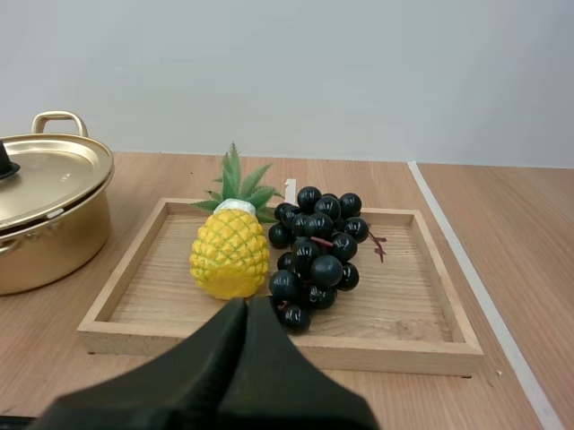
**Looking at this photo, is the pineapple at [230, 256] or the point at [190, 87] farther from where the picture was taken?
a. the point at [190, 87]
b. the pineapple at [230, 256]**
a

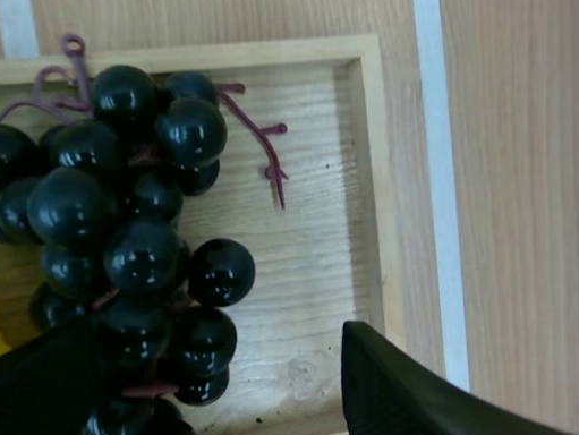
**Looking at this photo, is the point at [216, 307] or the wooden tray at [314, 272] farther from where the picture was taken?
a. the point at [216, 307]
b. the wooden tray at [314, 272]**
b

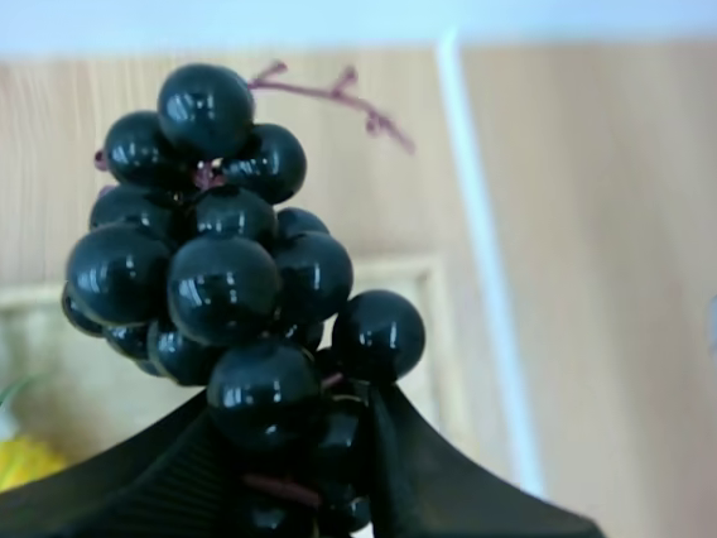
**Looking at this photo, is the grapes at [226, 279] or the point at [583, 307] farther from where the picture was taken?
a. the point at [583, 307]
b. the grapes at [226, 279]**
a

